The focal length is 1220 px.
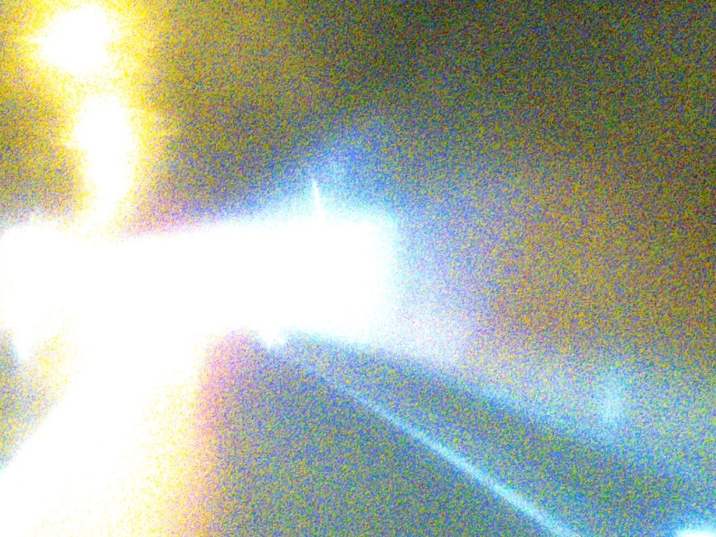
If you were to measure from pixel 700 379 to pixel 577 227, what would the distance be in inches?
147

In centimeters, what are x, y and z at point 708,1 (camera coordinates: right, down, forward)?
(257, -188, 929)

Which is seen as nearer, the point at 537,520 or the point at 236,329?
the point at 537,520

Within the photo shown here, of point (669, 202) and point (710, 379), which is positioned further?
point (669, 202)

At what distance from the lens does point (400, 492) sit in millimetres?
9028

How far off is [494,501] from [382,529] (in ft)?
5.13

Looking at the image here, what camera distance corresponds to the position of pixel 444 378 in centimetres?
1766

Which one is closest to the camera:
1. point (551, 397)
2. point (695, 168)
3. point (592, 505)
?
point (592, 505)

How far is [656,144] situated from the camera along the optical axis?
1064 cm

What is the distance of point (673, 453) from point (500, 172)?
21.0 ft

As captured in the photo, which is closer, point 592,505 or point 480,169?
point 592,505

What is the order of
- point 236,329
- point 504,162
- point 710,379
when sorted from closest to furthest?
point 710,379
point 504,162
point 236,329

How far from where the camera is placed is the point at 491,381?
1541cm

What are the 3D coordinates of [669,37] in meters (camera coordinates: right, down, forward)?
(2.55, -1.81, 10.30)

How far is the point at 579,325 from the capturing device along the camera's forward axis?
12729 mm

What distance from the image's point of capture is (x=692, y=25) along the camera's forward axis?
32.1 feet

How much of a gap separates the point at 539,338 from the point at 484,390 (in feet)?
5.81

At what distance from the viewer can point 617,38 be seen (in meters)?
11.2

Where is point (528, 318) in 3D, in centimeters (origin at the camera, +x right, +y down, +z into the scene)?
(194, 55, 1420)

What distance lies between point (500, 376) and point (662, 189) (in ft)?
16.8

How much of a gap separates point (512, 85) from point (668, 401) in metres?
5.16

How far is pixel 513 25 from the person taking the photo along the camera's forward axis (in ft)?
44.7

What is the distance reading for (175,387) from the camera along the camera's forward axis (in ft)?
101
